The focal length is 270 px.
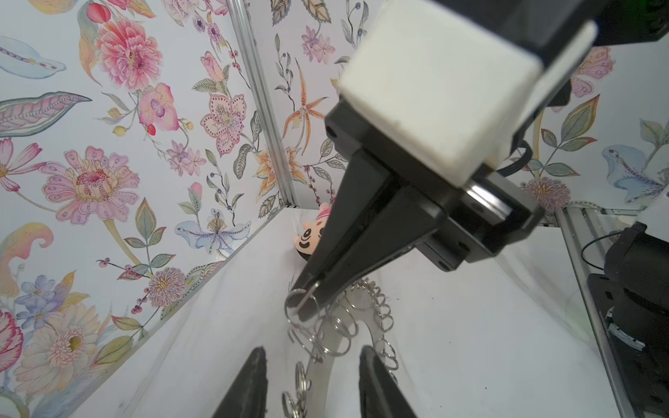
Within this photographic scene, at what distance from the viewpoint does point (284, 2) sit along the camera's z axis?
0.674 metres

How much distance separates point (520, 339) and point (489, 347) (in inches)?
1.79

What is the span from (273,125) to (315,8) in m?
0.321

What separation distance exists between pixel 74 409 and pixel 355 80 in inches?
27.18

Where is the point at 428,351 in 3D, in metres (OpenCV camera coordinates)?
(0.137, 0.197, 0.412)

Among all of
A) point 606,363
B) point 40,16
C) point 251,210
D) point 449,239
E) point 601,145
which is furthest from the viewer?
point 251,210

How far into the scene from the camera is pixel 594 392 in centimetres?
34.2

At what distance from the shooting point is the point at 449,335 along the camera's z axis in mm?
428

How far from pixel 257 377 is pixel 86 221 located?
59.1 cm

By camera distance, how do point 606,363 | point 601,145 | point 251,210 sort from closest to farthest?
point 606,363
point 601,145
point 251,210

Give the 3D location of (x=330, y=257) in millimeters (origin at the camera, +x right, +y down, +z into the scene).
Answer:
(-3, 21, 127)

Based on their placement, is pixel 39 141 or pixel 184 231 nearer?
pixel 39 141

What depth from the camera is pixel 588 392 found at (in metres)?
0.343

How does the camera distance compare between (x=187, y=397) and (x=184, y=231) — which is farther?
(x=184, y=231)

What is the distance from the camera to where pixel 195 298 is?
0.597m

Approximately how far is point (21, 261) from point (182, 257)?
28.1 cm

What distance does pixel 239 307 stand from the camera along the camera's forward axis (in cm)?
55.2

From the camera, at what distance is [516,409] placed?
0.338m

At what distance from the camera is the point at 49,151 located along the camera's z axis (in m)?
0.417

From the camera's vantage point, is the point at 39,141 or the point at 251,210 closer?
the point at 39,141

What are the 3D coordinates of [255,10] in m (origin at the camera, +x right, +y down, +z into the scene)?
(-0.215, -0.501, 0.711)

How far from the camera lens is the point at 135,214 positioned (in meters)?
0.544

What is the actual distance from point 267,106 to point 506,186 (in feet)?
2.673
